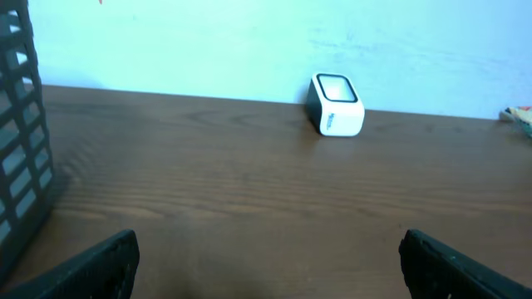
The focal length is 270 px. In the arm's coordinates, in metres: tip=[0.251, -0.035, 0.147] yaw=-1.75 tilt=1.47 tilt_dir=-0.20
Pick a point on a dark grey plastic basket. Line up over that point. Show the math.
Dark grey plastic basket: at (27, 169)
Where the gripper would land: below the picture
Error right in the picture: about -0.195 m
Error up in the picture: about 0.121 m
Picture right, in the arm's axes = (cos(yaw), sin(yaw)) = (cos(-1.75), sin(-1.75)) = (-0.178, -0.984)
Picture up, in the arm's axes = (-sin(yaw), cos(yaw)) = (0.984, -0.178)
Move = error right * picture right + error up * picture up = -0.195 * (-0.178, -0.984) + 0.121 * (0.984, -0.178) = (0.154, 0.170) m
Goal = tip + move = (0.251, -0.035) + (0.154, 0.170) = (0.405, 0.135) m
Distance to move = sqrt(0.154^2 + 0.170^2) = 0.229 m
Already lined up (within 0.02 m)? 0.229 >= 0.02, so no
